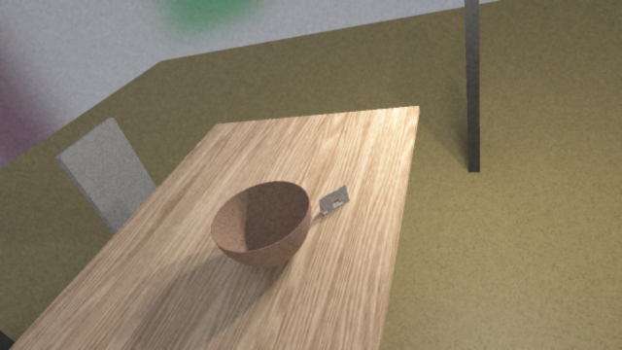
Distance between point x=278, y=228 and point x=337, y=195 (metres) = 0.194 m
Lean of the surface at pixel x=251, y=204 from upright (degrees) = 20°
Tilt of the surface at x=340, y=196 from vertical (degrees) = 0°
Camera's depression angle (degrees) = 34°
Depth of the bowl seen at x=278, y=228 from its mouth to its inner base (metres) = 0.140 m
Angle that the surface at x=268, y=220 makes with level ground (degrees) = 52°
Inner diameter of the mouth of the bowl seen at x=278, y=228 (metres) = 0.256 m
